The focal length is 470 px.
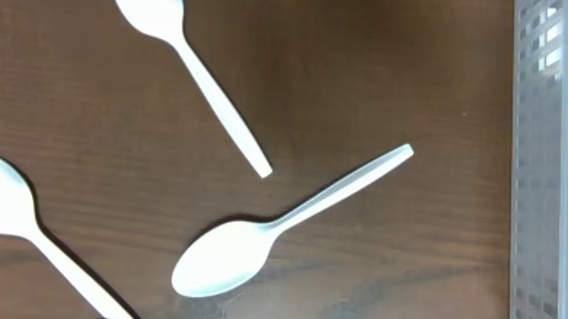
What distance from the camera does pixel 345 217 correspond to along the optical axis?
0.30 metres

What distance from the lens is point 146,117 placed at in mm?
309

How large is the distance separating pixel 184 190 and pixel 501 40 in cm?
22.7

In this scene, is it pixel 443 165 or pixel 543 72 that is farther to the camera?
pixel 443 165

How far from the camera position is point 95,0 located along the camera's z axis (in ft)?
1.03

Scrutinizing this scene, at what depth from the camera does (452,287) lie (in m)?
0.29

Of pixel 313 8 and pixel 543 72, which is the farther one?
pixel 313 8

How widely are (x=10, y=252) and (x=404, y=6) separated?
292 millimetres

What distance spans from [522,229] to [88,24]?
0.30 metres

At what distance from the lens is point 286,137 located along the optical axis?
30.4 centimetres

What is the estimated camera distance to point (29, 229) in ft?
1.01

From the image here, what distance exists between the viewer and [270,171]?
302mm

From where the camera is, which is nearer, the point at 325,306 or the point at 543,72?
the point at 543,72

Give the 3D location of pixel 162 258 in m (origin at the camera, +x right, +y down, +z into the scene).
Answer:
(-0.075, 0.062, 0.303)

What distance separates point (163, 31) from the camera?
31.1cm

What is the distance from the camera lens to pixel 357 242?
297 mm

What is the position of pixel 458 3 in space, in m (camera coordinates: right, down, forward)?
(0.114, -0.102, 0.304)

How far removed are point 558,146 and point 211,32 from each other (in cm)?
21.5

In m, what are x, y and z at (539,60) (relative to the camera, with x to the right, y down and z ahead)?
(0.146, -0.057, 0.258)

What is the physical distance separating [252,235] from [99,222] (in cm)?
9.5

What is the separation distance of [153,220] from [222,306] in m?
0.07
